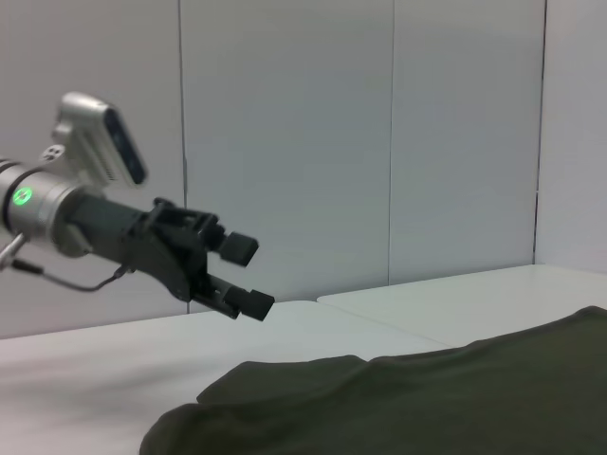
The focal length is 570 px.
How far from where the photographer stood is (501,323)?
79.0 centimetres

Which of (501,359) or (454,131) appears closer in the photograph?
(501,359)

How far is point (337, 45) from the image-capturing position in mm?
958

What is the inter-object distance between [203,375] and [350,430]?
0.205m

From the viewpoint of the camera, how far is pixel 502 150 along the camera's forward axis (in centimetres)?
120.0

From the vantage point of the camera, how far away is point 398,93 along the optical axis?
104.0 centimetres

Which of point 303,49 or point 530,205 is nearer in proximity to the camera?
point 303,49

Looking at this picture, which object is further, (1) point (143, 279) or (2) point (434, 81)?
(2) point (434, 81)

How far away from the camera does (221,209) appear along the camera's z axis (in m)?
0.878

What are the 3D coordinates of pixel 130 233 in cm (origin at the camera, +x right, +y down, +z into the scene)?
(-14.4, 0.4, 46.4)

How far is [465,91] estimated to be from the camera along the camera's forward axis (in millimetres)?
1126

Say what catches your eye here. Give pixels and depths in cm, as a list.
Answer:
- shirt (426,398): 51.1 cm

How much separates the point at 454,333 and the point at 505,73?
25.93 inches

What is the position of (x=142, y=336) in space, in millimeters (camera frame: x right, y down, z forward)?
(-213, 138, 741)

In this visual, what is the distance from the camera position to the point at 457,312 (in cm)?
85.6

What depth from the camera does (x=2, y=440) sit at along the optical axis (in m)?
0.450

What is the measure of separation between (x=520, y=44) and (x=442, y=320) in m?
0.682

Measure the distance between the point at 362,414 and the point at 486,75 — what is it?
874 mm
